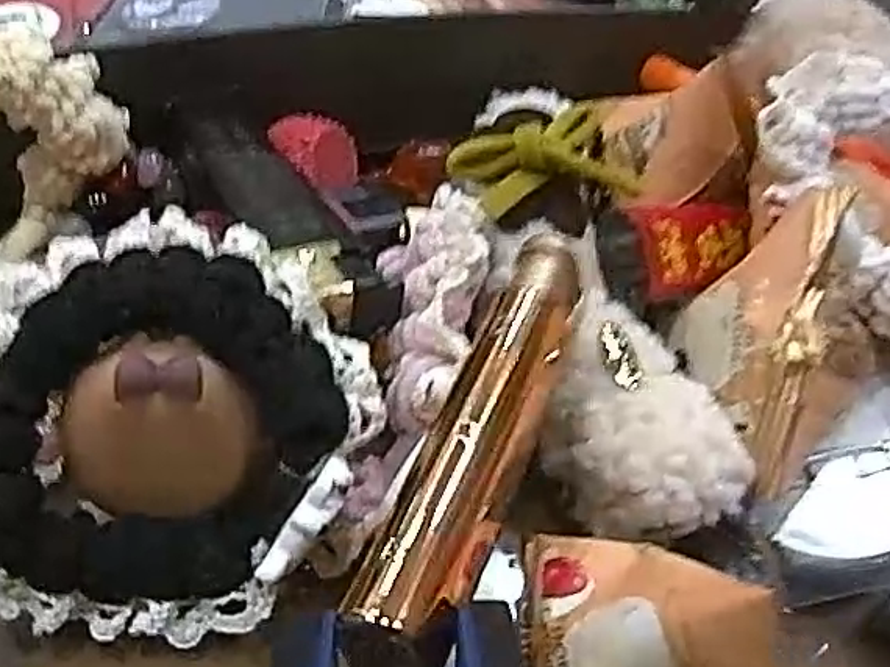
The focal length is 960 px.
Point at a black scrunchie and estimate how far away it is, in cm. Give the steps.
Pixel: (217, 303)
Edges: (38, 588), (257, 269)
Size in pixels = √((257 - 38)² + (588 - 269)²) = 387 px
True size ≈ 6.1 cm
Depth = focal length × true size / size in pixels = 960 × 6.1 / 387 = 15.1 cm
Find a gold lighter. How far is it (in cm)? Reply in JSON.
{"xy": [417, 572], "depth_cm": 12.3}
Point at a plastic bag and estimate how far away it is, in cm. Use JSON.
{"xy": [886, 508], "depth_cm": 17.2}
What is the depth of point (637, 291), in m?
0.18
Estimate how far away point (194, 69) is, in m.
0.20
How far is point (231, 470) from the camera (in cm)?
14.6
